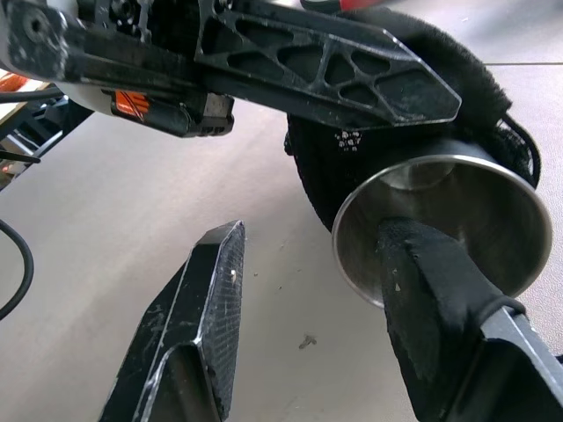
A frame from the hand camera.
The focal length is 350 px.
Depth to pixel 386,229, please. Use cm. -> Roughly 8.8 cm.
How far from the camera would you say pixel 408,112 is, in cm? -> Roughly 8.6 cm.
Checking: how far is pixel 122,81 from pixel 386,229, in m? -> Roughly 0.075 m.
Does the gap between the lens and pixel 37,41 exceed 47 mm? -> Yes.
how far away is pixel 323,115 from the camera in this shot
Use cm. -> Roughly 8.9 cm.
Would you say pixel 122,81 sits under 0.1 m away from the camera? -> Yes.
